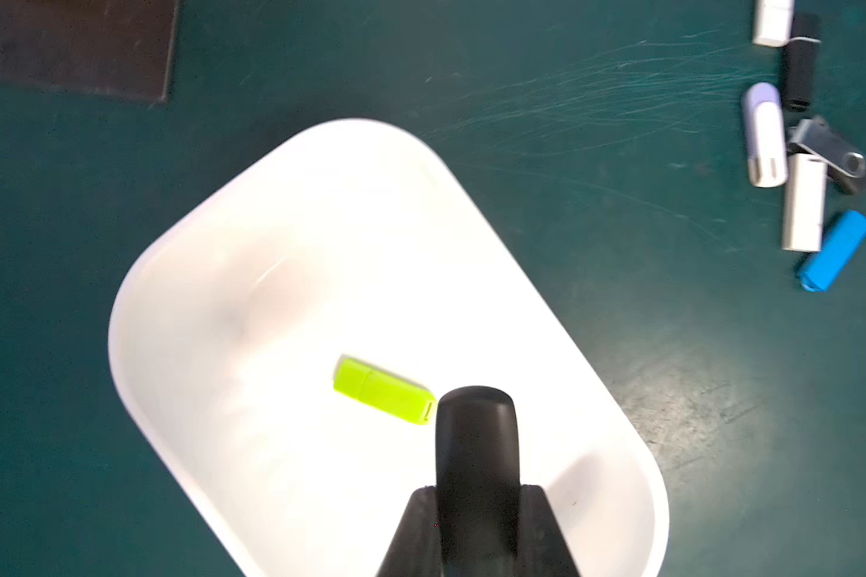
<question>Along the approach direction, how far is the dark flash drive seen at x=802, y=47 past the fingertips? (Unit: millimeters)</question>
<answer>About 216 millimeters.</answer>
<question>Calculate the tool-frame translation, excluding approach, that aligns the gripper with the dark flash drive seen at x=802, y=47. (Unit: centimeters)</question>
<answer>19.8 centimeters to the right; 8.6 centimeters up.</answer>
